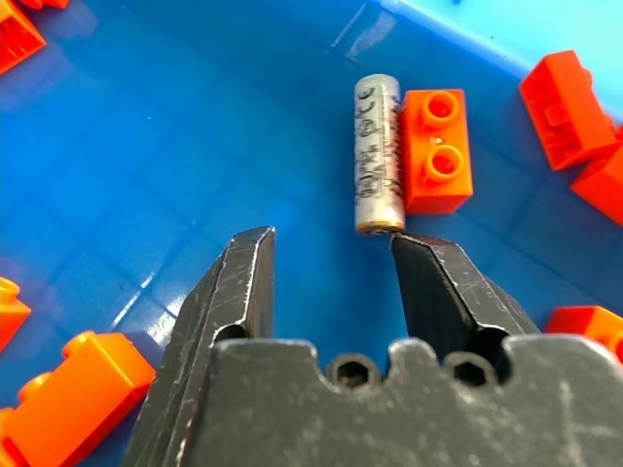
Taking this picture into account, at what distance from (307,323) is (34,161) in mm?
109

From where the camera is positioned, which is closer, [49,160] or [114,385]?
[114,385]

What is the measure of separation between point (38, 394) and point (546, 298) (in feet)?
0.457

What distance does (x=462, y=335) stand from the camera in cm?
6.5

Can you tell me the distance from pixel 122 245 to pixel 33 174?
43 mm

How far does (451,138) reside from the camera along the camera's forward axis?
0.343ft

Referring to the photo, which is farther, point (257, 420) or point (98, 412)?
point (98, 412)

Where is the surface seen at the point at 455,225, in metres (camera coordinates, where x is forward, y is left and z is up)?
(0.117, -0.045, 0.002)

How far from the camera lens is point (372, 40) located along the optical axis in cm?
13.6

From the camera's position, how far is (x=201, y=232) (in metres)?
0.123

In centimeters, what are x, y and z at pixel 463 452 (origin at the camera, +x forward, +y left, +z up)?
(4.0, -1.7, -2.3)

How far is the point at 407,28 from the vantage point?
5.35 inches

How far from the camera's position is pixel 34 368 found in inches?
4.49

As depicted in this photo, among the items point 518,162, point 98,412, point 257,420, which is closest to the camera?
point 257,420

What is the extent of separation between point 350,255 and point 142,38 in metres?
0.112

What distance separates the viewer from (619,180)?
4.04 inches

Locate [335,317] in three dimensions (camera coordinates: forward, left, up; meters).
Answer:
(0.113, -0.008, -0.025)

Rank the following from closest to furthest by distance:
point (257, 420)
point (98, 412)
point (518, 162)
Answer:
point (257, 420) → point (98, 412) → point (518, 162)

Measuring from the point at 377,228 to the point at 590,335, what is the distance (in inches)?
2.28

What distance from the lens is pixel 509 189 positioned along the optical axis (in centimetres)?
11.9

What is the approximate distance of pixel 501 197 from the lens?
0.388 ft

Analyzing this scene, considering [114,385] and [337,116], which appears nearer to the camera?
[114,385]
